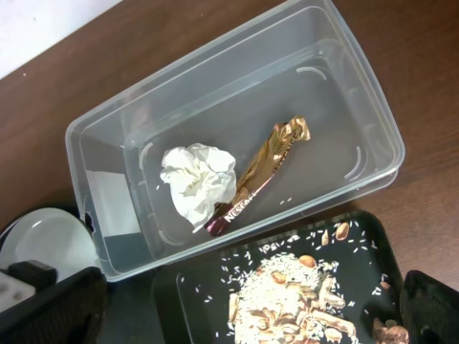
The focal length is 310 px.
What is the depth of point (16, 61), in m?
0.527
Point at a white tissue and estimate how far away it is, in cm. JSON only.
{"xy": [198, 173], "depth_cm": 35.4}
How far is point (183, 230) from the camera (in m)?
0.402
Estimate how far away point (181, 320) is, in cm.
38.9
